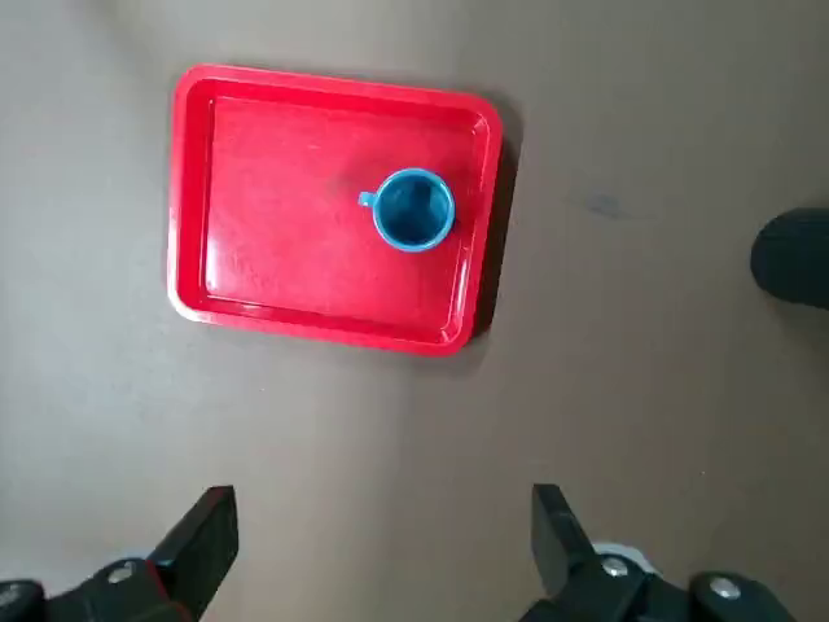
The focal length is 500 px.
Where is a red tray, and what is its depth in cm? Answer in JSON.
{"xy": [277, 252], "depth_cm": 55.5}
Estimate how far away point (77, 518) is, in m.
0.633
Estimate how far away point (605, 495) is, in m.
0.581
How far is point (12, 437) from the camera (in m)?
0.619
